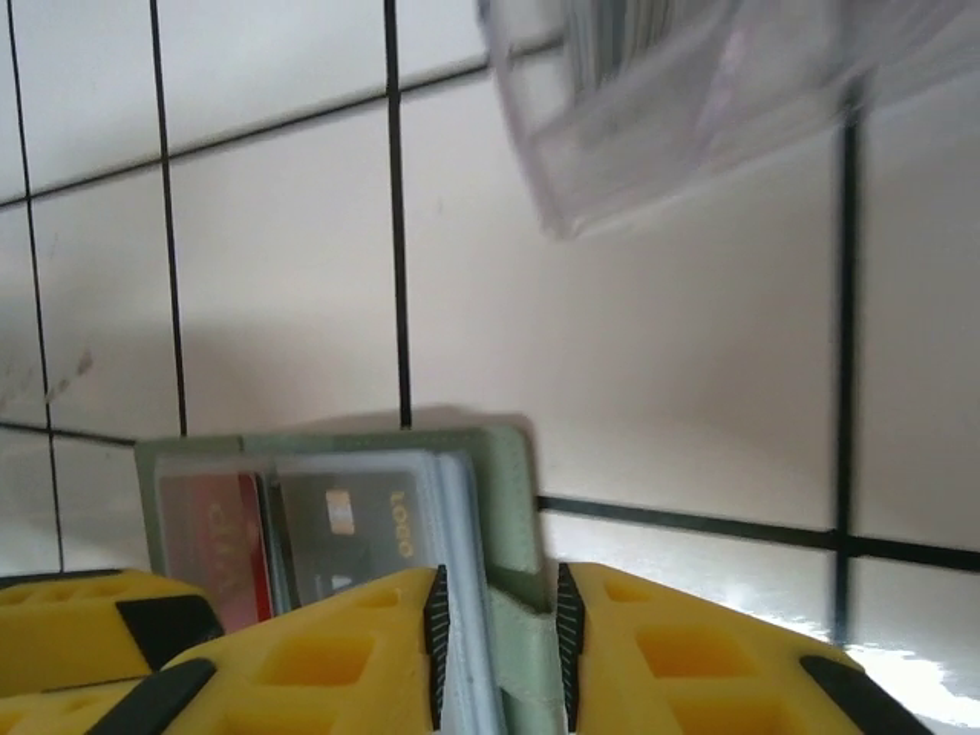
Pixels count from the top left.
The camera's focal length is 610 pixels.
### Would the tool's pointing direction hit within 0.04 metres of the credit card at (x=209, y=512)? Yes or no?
No

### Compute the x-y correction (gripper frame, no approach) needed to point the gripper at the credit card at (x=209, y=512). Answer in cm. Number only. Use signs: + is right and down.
(-9.2, 5.3)

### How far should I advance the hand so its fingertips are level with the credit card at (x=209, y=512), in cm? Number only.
8.4

